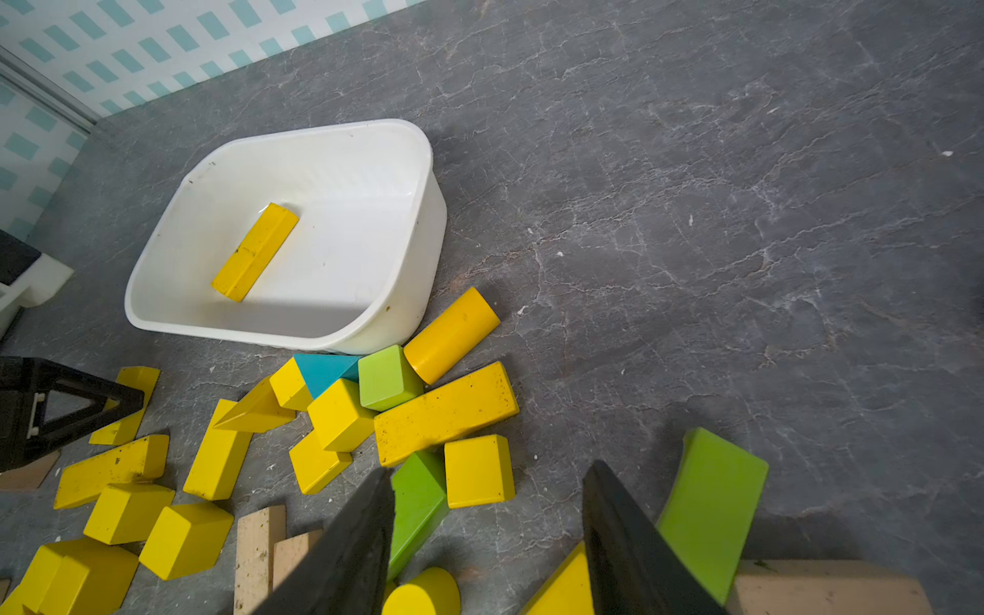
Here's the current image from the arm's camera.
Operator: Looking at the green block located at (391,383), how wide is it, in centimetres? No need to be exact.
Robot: Looks like 4 cm.
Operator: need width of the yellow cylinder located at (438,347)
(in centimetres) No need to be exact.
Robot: I'd estimate 3 cm.
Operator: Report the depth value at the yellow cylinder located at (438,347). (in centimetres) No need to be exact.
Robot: Around 22 cm.
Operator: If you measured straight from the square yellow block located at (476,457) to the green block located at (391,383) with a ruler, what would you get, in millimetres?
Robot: I'd say 69 mm.
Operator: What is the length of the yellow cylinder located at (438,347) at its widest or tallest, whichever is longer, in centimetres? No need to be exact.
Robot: Best guess, 6 cm.
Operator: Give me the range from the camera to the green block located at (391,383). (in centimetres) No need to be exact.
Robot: Somewhere near 21 cm.
